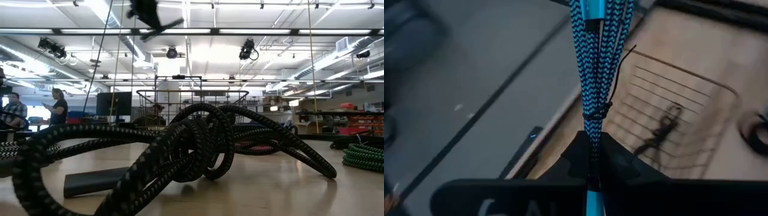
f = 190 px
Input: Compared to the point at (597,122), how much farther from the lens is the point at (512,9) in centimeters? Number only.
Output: 210.0
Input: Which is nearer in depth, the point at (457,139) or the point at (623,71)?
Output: point at (623,71)
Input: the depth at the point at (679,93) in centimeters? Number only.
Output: 45.4
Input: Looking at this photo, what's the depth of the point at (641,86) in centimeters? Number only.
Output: 48.4
